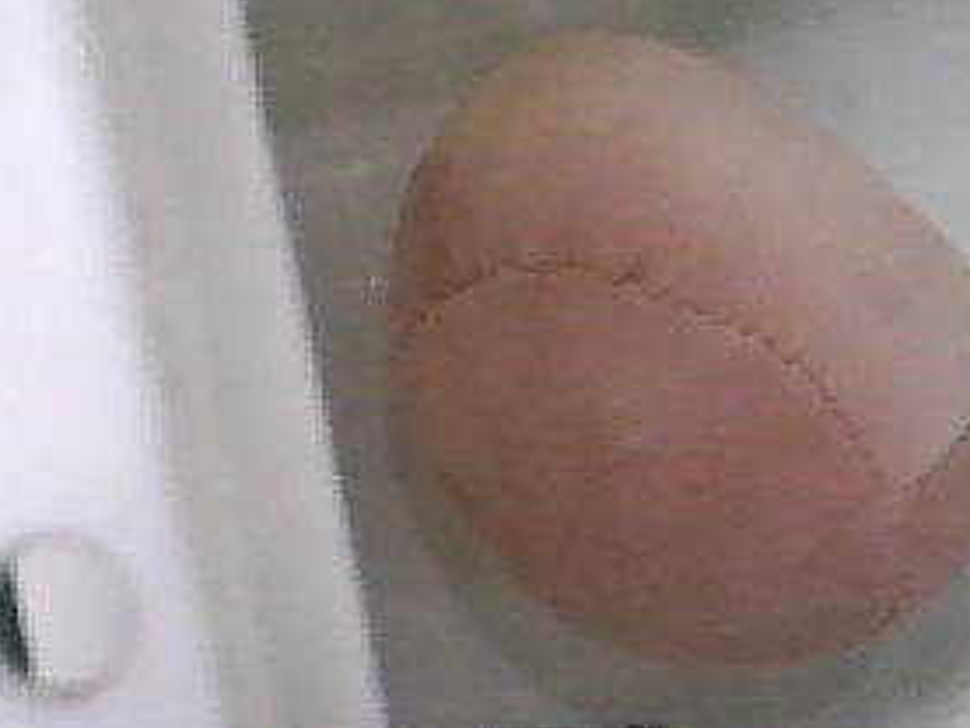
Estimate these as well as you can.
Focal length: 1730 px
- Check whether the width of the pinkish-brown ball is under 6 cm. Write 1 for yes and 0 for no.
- 0
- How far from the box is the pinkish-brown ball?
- approx. 14.8 cm
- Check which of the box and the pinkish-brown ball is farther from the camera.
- the pinkish-brown ball
